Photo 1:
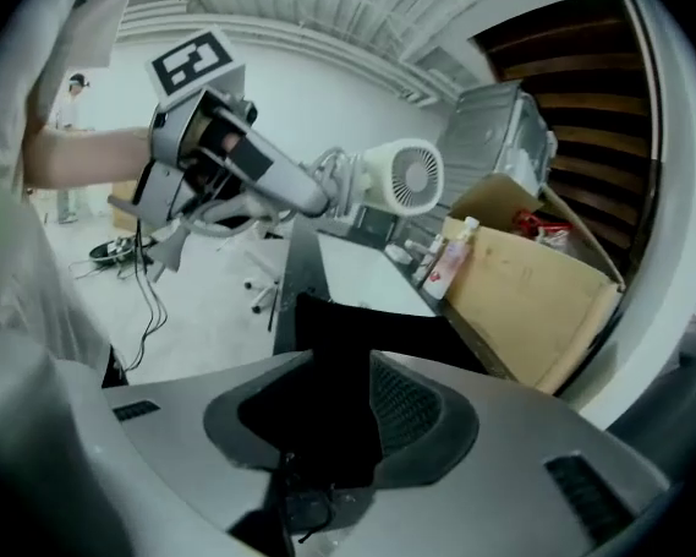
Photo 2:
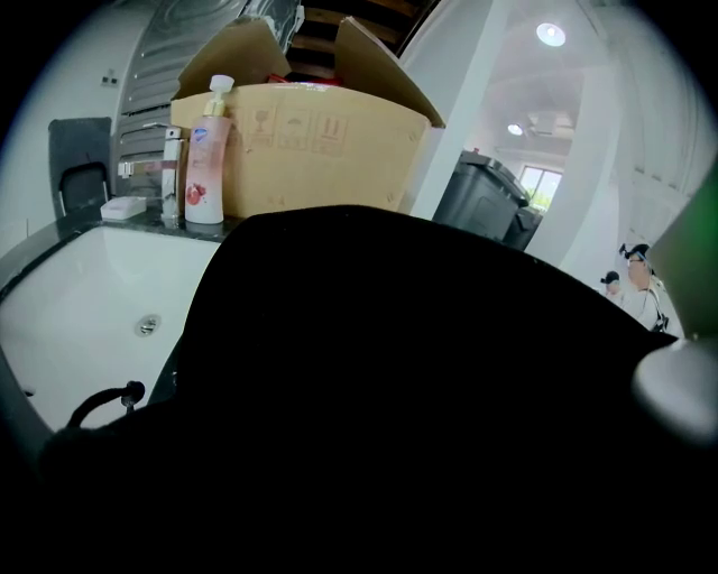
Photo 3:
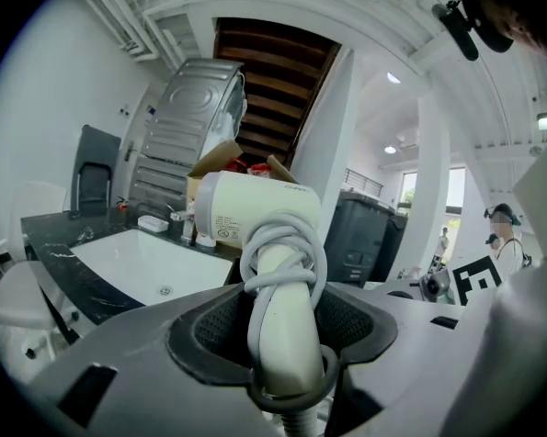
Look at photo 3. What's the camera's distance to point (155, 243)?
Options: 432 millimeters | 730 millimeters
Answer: 432 millimeters
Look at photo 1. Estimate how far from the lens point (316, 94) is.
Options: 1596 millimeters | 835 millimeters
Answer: 1596 millimeters
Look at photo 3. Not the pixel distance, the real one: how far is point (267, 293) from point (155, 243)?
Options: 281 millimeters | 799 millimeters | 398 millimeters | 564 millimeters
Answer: 564 millimeters
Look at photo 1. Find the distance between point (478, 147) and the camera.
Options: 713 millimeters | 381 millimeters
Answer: 713 millimeters
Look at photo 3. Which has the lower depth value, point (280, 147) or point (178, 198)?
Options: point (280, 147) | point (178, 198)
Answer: point (178, 198)
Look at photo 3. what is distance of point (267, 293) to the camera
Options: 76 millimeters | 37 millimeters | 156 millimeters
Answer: 76 millimeters
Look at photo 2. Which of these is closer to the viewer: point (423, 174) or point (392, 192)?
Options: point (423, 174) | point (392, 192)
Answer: point (392, 192)
